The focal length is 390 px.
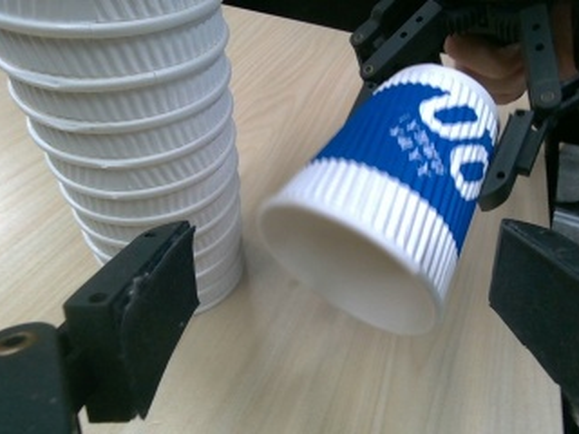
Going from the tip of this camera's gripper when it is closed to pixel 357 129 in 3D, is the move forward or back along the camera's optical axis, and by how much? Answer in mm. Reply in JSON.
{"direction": "forward", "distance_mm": 29}

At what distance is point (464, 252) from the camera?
0.845ft

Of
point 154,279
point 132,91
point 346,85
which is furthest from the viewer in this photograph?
point 346,85

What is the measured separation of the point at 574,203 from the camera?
120.8 cm

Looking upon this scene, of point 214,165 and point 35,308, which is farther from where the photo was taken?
point 35,308

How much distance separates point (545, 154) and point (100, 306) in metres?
0.403

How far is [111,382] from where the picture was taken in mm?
68

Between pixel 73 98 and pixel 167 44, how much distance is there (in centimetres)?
3.4

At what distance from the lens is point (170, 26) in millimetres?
115

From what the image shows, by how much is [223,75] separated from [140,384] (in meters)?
0.114

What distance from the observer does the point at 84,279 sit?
22.8 centimetres

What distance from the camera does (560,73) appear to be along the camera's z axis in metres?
0.162

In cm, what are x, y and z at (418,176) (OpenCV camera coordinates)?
(4.2, -1.3, 12.4)

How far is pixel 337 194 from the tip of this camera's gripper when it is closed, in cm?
1.6

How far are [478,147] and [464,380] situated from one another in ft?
0.405

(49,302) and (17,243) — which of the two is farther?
(17,243)

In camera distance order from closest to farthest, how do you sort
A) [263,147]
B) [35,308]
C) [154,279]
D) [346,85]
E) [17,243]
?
[154,279]
[35,308]
[17,243]
[263,147]
[346,85]

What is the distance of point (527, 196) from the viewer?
30.3cm

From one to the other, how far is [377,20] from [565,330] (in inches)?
6.90

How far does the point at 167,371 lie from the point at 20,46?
0.149 metres

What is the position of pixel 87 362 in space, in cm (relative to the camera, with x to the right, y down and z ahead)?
(-3.4, 2.4, 6.6)

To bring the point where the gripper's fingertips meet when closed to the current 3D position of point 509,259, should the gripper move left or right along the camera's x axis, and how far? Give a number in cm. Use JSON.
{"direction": "right", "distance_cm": 3.1}

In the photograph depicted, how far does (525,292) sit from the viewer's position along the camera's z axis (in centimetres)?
7.7

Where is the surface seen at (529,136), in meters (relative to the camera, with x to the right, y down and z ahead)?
(0.095, -0.032, 0.151)

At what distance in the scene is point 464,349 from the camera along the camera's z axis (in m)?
0.207

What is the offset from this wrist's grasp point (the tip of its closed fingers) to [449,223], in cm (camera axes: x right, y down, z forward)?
(3.7, -0.4, 1.3)

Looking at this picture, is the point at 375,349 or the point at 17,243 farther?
the point at 17,243
